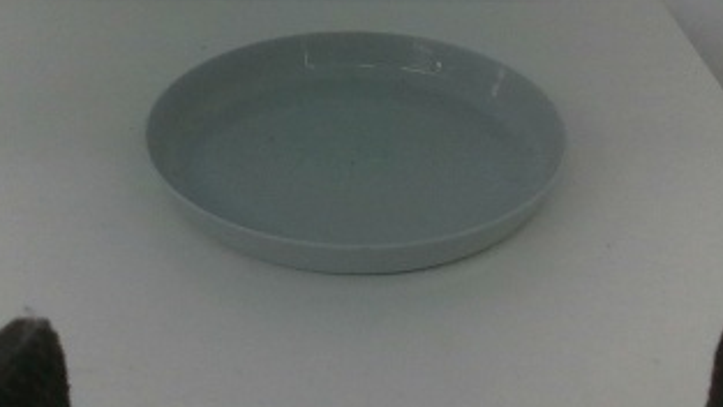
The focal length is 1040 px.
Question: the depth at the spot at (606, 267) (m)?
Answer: 0.426 metres

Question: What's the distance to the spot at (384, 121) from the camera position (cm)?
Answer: 50.2 centimetres

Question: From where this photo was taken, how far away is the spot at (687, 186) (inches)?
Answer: 18.8 inches

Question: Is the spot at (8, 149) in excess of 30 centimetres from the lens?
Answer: Yes

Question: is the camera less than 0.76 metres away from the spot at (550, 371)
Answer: Yes

